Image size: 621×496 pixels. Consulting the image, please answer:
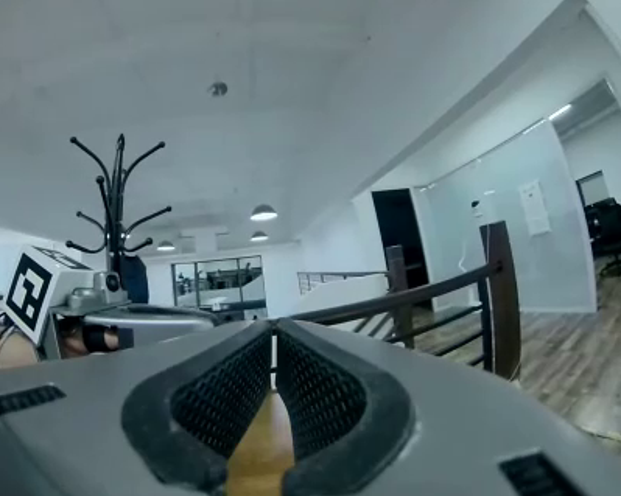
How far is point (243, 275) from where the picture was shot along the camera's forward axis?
248.23 inches

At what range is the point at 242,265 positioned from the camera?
634.6 centimetres

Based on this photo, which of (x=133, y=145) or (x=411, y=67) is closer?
(x=411, y=67)

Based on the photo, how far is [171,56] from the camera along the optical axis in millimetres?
1803

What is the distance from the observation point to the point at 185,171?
13.584ft

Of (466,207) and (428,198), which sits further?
(428,198)

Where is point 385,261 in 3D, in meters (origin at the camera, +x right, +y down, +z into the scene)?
(1.267, 0.252, 4.037)

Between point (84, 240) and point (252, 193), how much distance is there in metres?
4.460

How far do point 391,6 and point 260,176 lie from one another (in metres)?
4.034

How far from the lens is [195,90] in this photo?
2387 mm

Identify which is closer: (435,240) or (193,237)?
(435,240)

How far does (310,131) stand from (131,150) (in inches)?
126.04

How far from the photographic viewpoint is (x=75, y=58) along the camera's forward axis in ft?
4.169

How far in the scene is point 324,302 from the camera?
2.674 metres

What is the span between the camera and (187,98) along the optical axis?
2.474 m

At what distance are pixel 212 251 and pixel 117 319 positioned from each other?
6.352 metres

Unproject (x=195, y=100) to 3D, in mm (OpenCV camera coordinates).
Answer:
(-1529, -1983, 2547)

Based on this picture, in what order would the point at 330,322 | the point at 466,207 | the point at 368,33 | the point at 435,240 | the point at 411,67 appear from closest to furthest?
1. the point at 330,322
2. the point at 411,67
3. the point at 368,33
4. the point at 466,207
5. the point at 435,240

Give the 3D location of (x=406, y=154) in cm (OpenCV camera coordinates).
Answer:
(104.3, -94.9, 232.2)

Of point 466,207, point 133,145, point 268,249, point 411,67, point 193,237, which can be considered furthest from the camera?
point 268,249

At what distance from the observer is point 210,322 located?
7.16 inches

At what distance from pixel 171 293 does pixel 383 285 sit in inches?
220.84

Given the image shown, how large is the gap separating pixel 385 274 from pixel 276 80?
9.453 ft
